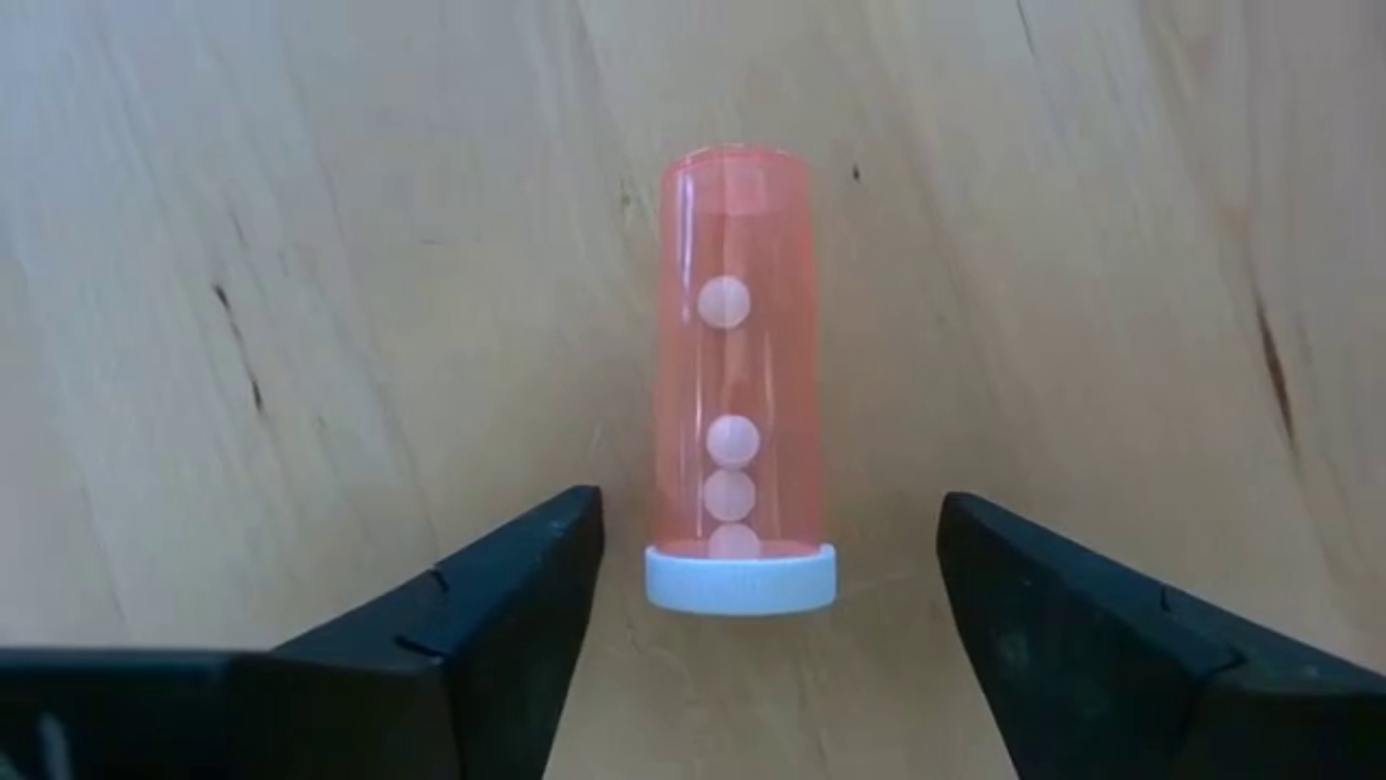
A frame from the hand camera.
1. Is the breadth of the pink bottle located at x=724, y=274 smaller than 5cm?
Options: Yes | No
Yes
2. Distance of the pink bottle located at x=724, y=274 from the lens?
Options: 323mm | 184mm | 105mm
105mm
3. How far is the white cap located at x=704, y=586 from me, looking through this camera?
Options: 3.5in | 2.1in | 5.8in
3.5in
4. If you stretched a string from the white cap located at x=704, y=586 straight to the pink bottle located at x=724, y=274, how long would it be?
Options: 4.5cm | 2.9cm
4.5cm
